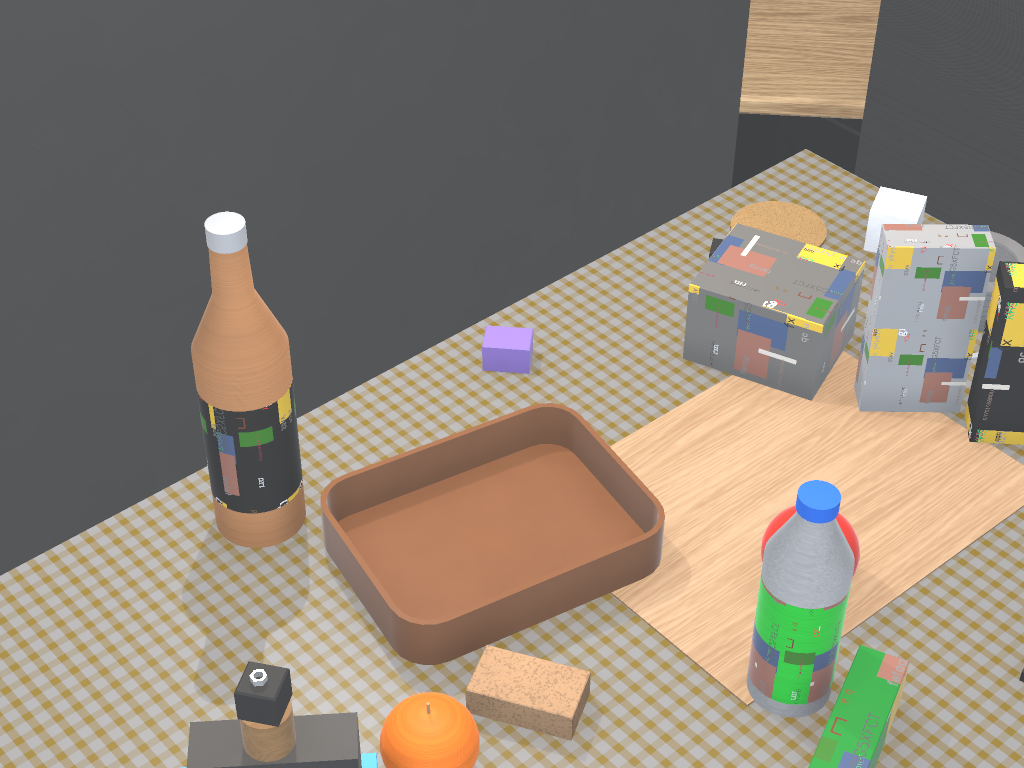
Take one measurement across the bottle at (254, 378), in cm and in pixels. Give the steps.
Actual size ~ 7.3 cm
Edges: (196, 385), (291, 374)
Size in the image = sqrt((291 - 196)**2 + (385 - 374)**2) = 96 px
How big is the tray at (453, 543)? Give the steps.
Actual size ~ 25.3 cm
Edges: (351, 587), (629, 468)
Size in the image = sqrt((629 - 351)**2 + (587 - 468)**2) = 302 px
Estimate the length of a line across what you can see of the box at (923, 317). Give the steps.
Actual size ~ 9.8 cm
Edges: (867, 308), (978, 327)
Size in the image = sqrt((978 - 867)**2 + (327 - 308)**2) = 113 px
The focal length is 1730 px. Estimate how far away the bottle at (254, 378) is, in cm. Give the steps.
Distance = focal length * actual size / size in the image = 1730 * 7.3 / 96 = 131.6 cm
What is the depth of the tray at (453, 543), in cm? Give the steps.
Distance = focal length * actual size / size in the image = 1730 * 25.3 / 302 = 144.9 cm
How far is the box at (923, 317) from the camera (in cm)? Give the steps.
Distance = focal length * actual size / size in the image = 1730 * 9.8 / 113 = 150.0 cm
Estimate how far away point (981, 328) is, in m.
1.669
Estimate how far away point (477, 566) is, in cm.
142.1
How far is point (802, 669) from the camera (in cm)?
127.0
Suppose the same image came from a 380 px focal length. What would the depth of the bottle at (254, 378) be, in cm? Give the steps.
Distance = focal length * actual size / size in the image = 380 * 7.3 / 96 = 28.9 cm
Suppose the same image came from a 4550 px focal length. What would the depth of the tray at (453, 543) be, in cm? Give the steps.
Distance = focal length * actual size / size in the image = 4550 * 25.3 / 302 = 381.2 cm
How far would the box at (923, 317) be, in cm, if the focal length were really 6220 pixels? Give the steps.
Distance = focal length * actual size / size in the image = 6220 * 9.8 / 113 = 539.4 cm
